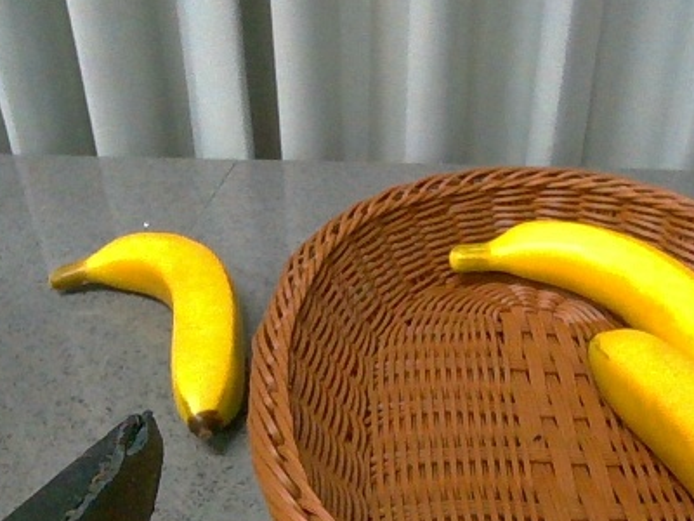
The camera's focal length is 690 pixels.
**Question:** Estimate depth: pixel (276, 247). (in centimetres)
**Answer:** Approximately 48.7 centimetres.

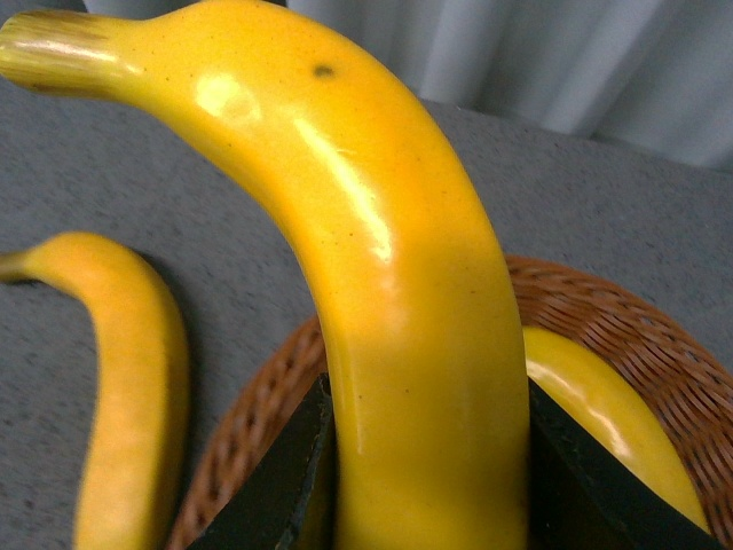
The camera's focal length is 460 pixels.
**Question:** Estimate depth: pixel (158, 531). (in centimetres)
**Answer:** Approximately 19.5 centimetres.

